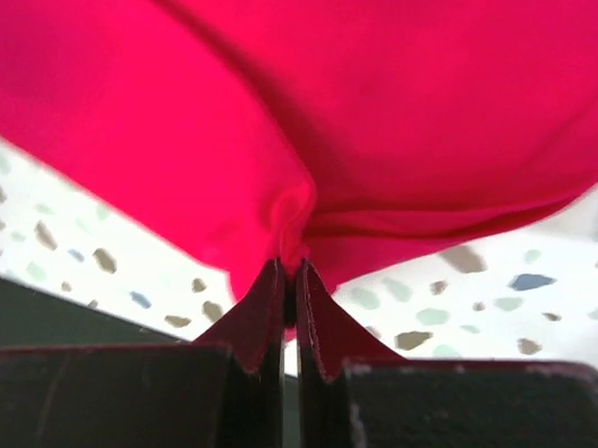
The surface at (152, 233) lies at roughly 0.23 metres from the camera.
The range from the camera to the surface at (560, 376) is 0.03 metres.
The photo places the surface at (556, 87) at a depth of 0.14 metres.
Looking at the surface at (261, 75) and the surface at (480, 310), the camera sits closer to the surface at (261, 75).
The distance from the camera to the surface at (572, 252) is 0.17 metres.
